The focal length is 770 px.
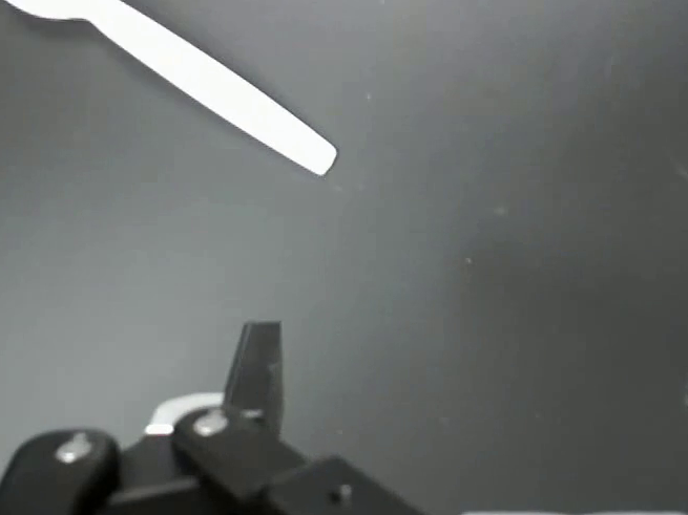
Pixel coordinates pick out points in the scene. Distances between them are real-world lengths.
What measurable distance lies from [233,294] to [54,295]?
2.83 inches

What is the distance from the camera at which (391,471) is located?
0.266 m

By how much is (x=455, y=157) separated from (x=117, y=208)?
120 millimetres

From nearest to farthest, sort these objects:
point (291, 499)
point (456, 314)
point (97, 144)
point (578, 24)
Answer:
1. point (291, 499)
2. point (578, 24)
3. point (456, 314)
4. point (97, 144)

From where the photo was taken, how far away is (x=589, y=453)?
0.809 feet

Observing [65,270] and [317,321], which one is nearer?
[317,321]

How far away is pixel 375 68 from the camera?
0.238 meters

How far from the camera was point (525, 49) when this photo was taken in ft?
0.738

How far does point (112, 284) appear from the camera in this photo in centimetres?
27.9

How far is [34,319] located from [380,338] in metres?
0.133

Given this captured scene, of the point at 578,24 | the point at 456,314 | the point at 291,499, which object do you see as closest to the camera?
the point at 291,499

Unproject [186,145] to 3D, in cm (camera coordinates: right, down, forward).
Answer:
(-5.3, -3.8, 26.0)

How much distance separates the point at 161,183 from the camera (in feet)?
0.870

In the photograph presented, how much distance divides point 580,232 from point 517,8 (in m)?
0.068

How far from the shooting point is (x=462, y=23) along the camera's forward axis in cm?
22.8

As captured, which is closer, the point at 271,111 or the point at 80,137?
the point at 271,111

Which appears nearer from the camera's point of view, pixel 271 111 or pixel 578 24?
pixel 578 24

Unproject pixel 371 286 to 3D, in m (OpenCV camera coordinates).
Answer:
(0.009, 0.010, 0.253)

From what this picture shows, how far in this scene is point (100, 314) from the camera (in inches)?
11.12

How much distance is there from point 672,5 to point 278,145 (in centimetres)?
12.2

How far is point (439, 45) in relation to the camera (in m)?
0.231

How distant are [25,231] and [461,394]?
16.8cm

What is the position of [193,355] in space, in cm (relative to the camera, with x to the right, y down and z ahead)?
(-5.4, 3.5, 27.6)
